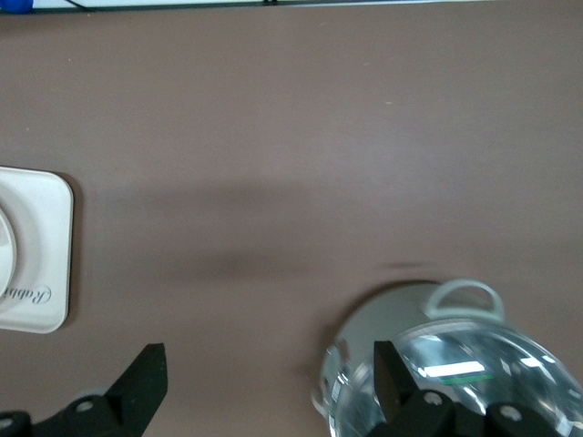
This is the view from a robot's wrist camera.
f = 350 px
### For this image, determine the depth of pixel (x=222, y=197). A rough figure will do.
0.46 metres

### the depth at the pot at (x=464, y=373)? A rough figure will do.
0.41 metres

### what is distance of pixel (x=395, y=245) to the camera
A rough figure will do.
0.46 metres

### How far back from the lens is pixel (x=524, y=212)? A rough figure will do.
0.44 metres

### Please give distance of pixel (x=524, y=212) from the pot at (x=464, y=373). A rough figure will do.
0.21 metres

### distance camera pixel (x=96, y=381)
A rough figure will do.
0.50 metres

### How far from the camera would you say pixel (x=268, y=373) is? A rough figure will do.
0.49 metres

